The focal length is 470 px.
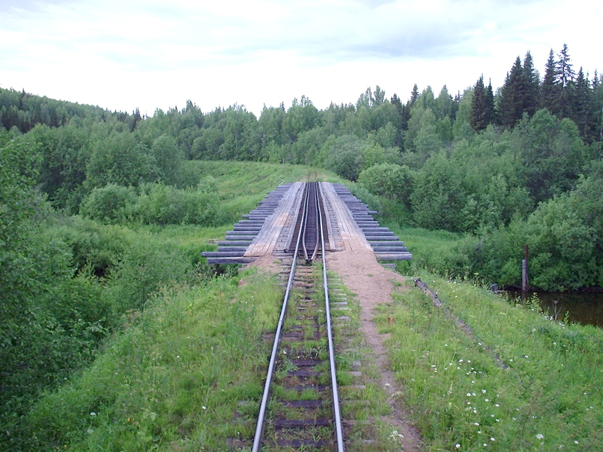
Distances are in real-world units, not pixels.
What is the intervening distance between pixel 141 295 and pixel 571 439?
378 inches

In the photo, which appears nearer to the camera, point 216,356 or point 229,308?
point 216,356

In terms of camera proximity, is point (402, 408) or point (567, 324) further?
point (567, 324)

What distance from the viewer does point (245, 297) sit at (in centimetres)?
960

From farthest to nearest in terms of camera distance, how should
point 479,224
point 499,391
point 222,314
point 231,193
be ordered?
point 231,193 > point 479,224 > point 222,314 > point 499,391

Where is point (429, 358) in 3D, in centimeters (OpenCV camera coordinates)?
(185, 191, 681)

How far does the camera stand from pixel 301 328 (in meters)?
8.08

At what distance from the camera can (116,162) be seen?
141ft

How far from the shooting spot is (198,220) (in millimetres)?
26078

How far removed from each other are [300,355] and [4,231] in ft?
14.1

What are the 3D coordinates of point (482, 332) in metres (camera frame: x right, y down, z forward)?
(3.20, 1.88, 8.33)

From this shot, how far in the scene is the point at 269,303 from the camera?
8.99 m

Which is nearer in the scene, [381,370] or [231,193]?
[381,370]

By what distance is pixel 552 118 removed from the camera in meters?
41.4

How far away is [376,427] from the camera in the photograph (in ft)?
16.7

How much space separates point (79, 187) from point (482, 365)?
44169 millimetres

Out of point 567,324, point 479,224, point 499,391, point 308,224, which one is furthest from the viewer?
point 479,224

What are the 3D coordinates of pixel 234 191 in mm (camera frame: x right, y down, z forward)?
(-6603, -3348, 46375)

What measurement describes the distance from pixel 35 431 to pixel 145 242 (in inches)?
320

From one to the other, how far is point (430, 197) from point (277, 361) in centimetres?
2941

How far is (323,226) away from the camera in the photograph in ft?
63.2

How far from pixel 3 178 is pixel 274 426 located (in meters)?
4.57

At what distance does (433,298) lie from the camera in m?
9.87
